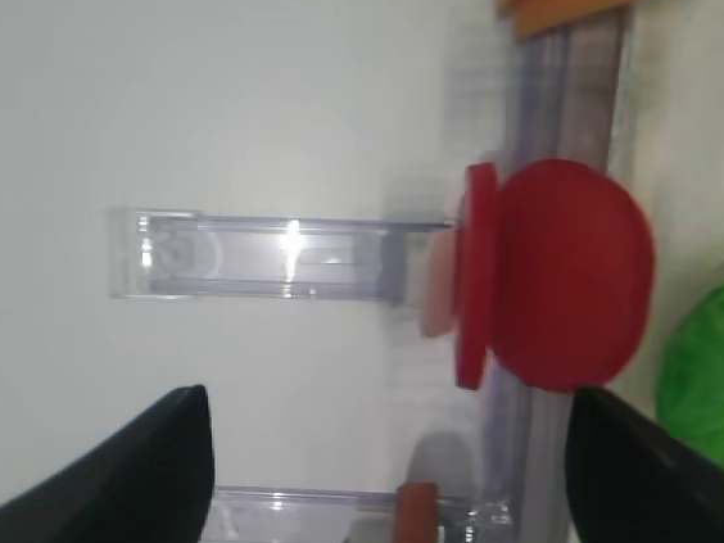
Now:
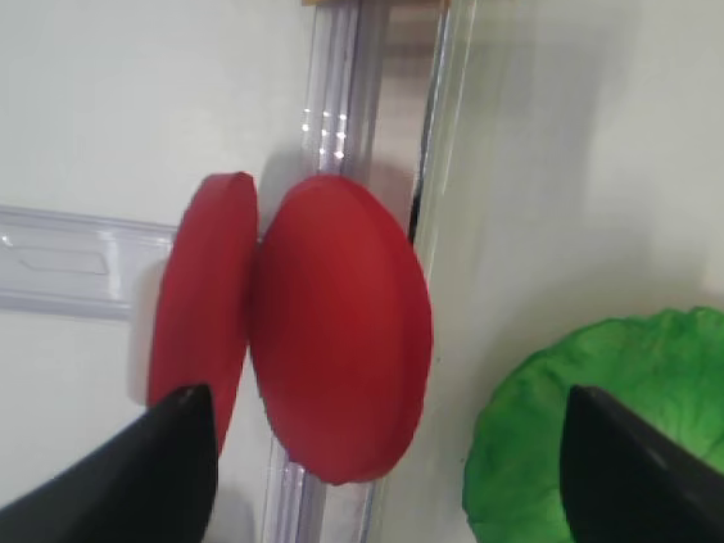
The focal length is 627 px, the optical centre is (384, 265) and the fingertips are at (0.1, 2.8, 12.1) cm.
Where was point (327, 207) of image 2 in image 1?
[557, 181]
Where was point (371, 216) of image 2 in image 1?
[602, 184]
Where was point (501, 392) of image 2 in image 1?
[685, 326]
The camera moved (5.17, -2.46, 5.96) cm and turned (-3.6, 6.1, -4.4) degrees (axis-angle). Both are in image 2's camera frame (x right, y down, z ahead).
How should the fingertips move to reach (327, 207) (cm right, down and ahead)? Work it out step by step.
In image 1: (557, 181)
Lens distortion: small
Corrected for the turn = (557, 181) rotated by (3.6, -6.1, 4.4) degrees = (496, 154)
Shift in x = 496 - 327 = 169 px
Pixels from centre = 496 - 384 = 112 px
Depth = (focal length * move right - pixels from centre * move ahead) / shift = (627 * 5.17 - 112 * 5.96) / 169 = (3241.59 - 667.52) / 169 = 2574.07 / 169 = 15.2 cm
Right of the camera = (x - centre x) * depth / focal length = (327 - 384) * 15.2 / 627 = -1.4 cm
Down from the camera = (y - centre y) * depth / focal length = (207 - 265) * 15.2 / 627 = -1.4 cm
From the fingertips = (right, down, depth) - fingertips = (-1.4, -1.4, 15.2) - (0.1, 2.8, 12.1) = (-1.5, -4.2, 3.1) cm
If I closed now, would that point be between the fingertips? no
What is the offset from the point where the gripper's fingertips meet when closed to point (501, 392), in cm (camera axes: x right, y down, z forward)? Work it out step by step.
In image 1: (685, 326)
Lens distortion: small
Corrected for the turn = (685, 326) rotated by (3.6, -6.1, 4.4) degrees = (602, 304)
Shift in x = 602 - 501 = 101 px
Pixels from centre = 602 - 384 = 218 px
Depth = (focal length * move right - pixels from centre * move ahead) / shift = (627 * 5.17 - 218 * 5.96) / 101 = (3241.59 - 1299.28) / 101 = 1942.31 / 101 = 19.2 cm
Right of the camera = (x - centre x) * depth / focal length = (501 - 384) * 19.2 / 627 = 3.6 cm
Down from the camera = (y - centre y) * depth / focal length = (392 - 265) * 19.2 / 627 = 3.9 cm
From the fingertips = (right, down, depth) - fingertips = (3.6, 3.9, 19.2) - (0.1, 2.8, 12.1) = (3.5, 1.1, 7.1) cm
If I closed now, would that point be between the fingertips? no
